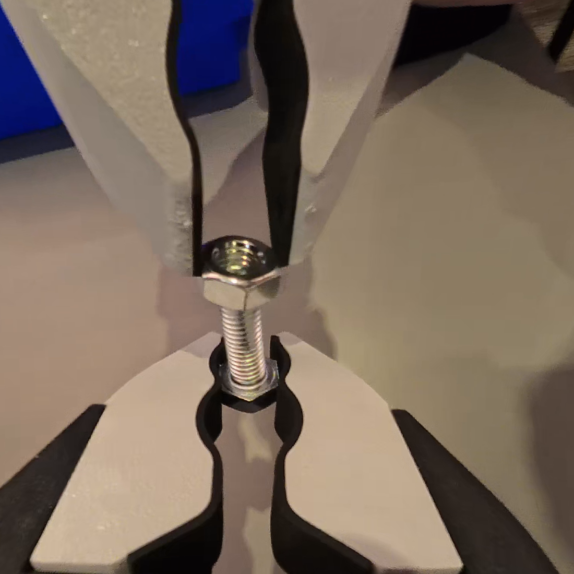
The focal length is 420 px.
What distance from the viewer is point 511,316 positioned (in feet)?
0.850

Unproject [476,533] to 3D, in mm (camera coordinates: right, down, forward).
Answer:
(31, 41, 65)

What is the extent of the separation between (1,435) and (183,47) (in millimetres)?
286

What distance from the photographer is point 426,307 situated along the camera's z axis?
0.264m

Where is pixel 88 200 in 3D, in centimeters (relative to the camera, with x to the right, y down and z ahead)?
(-14.8, -6.0, 31.7)

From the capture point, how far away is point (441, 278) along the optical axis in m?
0.273

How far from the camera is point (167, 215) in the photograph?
0.255ft

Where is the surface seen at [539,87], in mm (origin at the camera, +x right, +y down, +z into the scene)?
(172, -130, 337)

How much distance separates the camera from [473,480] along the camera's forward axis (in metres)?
0.076

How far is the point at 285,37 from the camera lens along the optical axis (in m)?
0.081

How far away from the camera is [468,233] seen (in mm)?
286

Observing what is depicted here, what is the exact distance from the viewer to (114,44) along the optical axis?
6.9 cm

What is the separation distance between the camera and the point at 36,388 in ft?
0.820

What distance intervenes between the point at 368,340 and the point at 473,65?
226 millimetres
